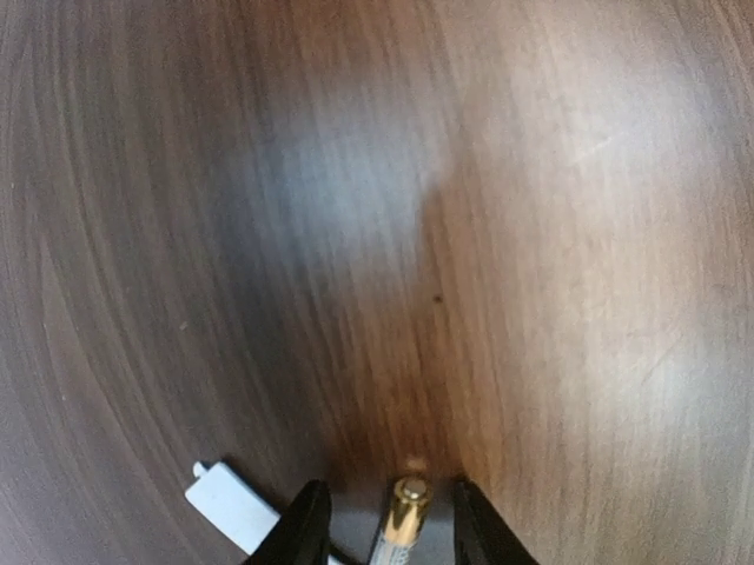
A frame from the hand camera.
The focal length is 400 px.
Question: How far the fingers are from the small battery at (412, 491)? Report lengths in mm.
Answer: 6

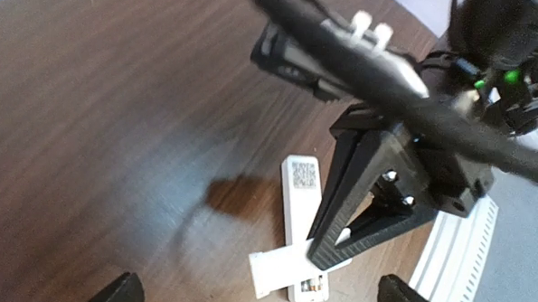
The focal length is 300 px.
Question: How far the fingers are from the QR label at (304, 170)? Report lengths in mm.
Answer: 222

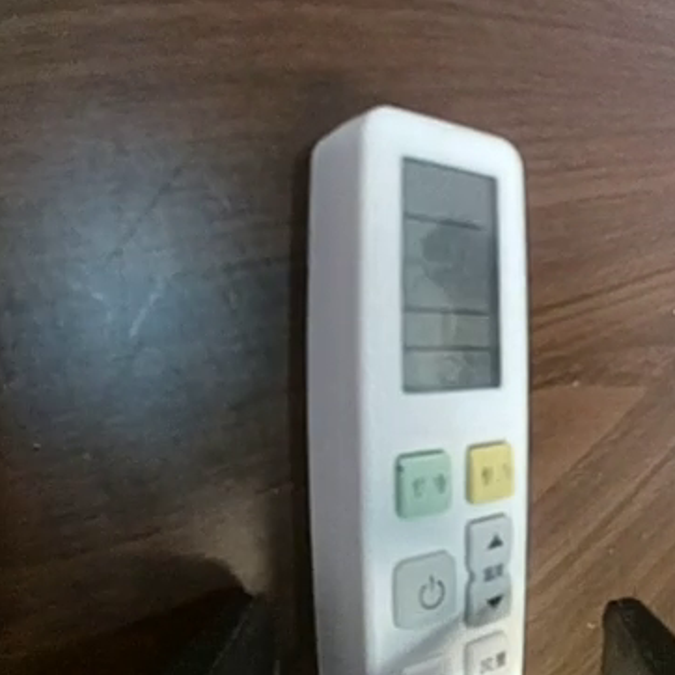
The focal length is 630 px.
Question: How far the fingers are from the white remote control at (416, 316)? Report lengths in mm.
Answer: 52

